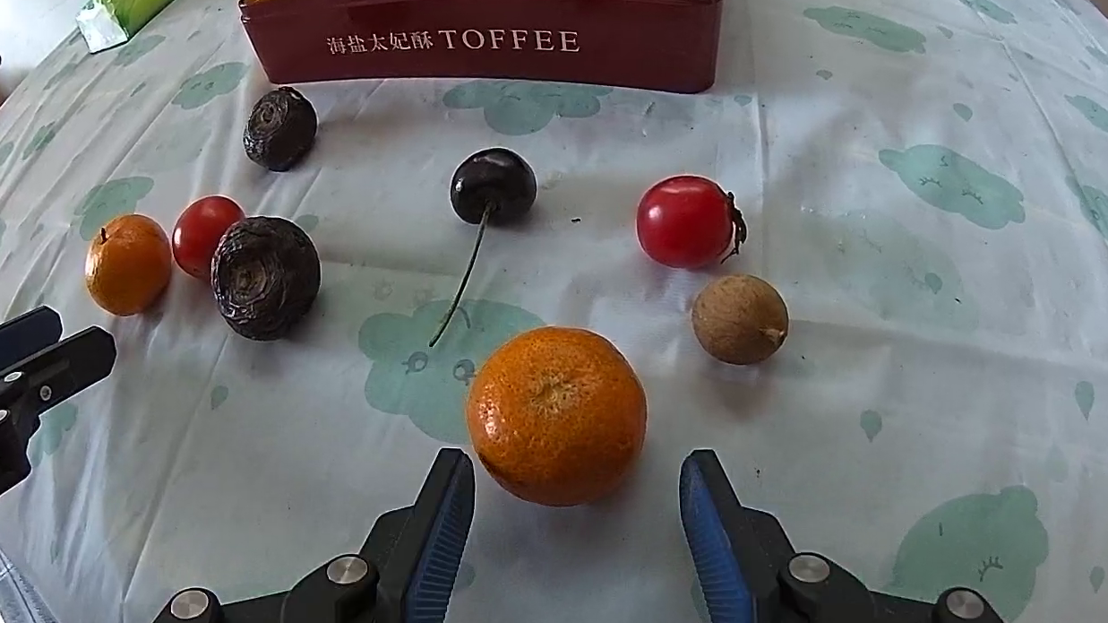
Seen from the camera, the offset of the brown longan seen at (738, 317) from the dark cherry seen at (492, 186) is 6.7 cm right, 4.1 cm down and 3.0 cm back.
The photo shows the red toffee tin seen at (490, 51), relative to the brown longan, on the left.
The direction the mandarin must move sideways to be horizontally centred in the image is right.
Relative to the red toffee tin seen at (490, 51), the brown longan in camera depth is closer.
